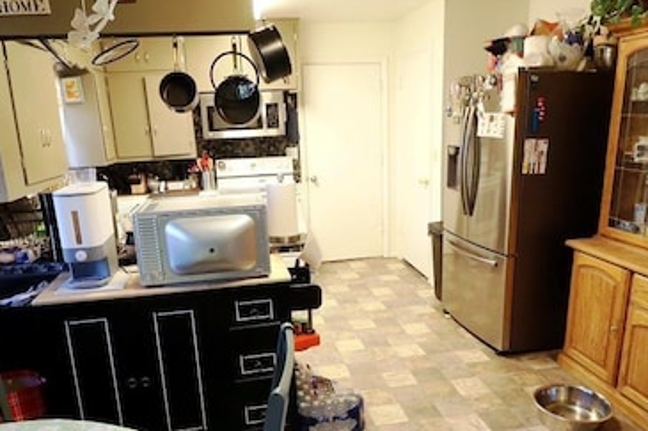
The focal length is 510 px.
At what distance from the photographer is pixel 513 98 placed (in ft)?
9.49

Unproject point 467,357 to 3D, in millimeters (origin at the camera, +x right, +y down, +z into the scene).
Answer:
(919, 920, 3216)

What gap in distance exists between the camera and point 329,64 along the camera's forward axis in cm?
504

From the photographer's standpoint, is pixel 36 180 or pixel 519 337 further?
pixel 519 337

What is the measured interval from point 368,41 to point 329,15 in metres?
0.56

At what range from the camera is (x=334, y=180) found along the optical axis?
17.2 feet

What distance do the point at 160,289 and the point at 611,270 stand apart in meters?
2.23

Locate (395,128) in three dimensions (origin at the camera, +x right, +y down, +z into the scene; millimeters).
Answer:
(712, -860, 5255)

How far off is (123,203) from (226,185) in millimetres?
910

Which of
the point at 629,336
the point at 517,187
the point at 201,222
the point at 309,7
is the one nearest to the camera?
the point at 201,222

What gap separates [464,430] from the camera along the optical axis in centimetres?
247

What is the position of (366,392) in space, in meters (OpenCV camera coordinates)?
(0.24, 1.03, 2.85)

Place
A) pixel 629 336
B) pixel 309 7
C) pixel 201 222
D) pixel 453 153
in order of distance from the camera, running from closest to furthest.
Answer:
pixel 201 222 → pixel 629 336 → pixel 453 153 → pixel 309 7

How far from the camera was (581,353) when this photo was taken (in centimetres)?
291

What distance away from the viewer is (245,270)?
2208 millimetres

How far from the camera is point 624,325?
2564mm

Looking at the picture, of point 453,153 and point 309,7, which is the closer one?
point 453,153

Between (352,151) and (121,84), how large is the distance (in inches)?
88.2

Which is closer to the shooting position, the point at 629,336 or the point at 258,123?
the point at 629,336

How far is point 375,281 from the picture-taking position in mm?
4785

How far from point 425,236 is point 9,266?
3404 millimetres

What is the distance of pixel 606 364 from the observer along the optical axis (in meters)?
2.70

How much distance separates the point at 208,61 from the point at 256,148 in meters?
0.94
